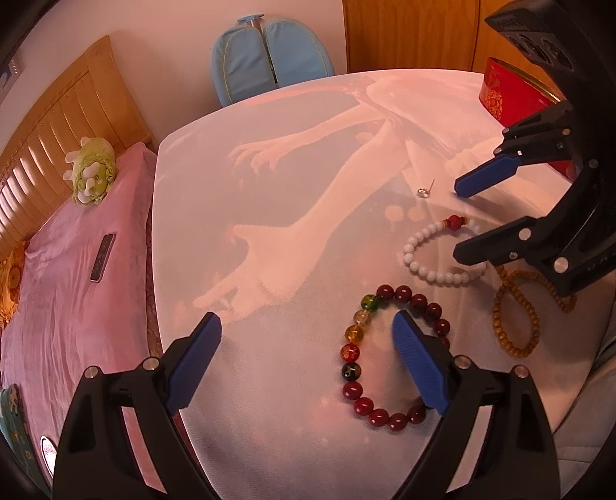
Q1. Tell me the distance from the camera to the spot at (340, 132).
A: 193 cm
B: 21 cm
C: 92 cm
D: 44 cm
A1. B: 21 cm

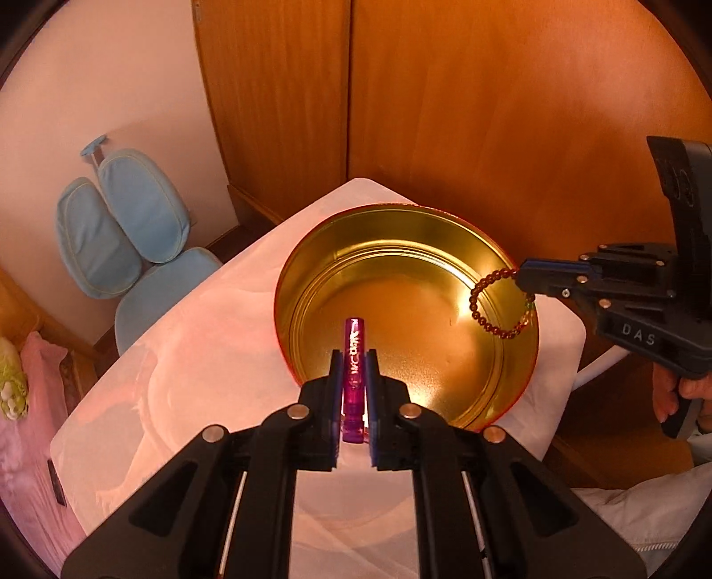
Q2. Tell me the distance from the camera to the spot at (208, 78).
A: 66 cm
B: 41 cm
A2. A: 66 cm

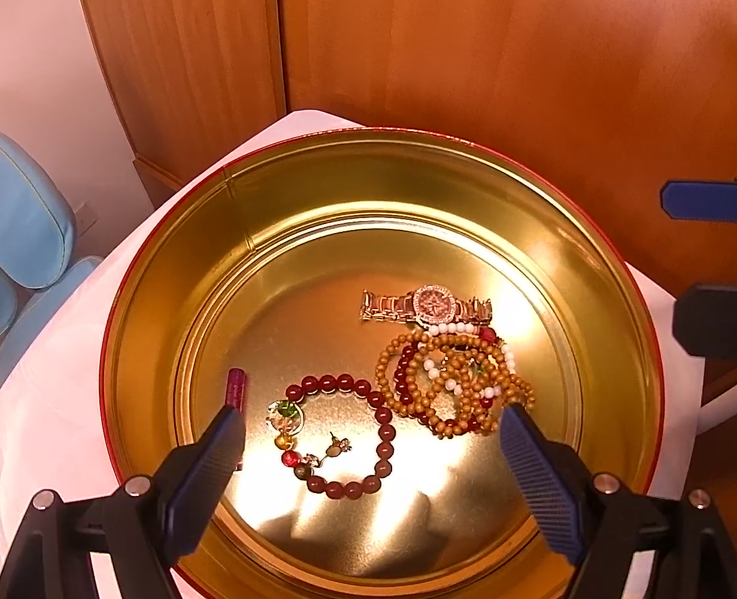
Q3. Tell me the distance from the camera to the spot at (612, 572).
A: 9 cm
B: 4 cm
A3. B: 4 cm

